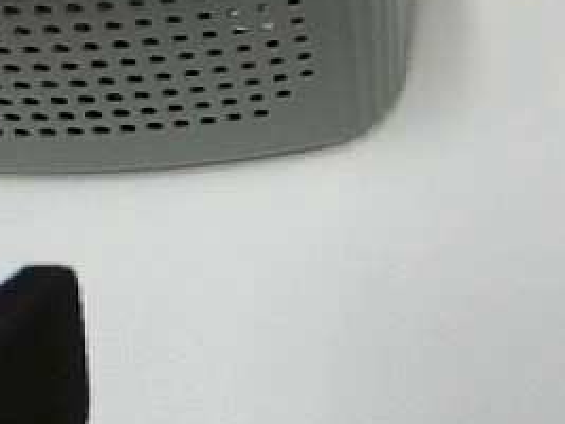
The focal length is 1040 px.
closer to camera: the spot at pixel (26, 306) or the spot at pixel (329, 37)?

The spot at pixel (26, 306).

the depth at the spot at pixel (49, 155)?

43.5 centimeters.

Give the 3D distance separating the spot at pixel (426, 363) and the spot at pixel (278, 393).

5.4 centimeters.

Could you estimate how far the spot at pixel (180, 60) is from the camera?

37.7 centimeters.

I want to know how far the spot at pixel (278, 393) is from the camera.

39.0 centimeters.

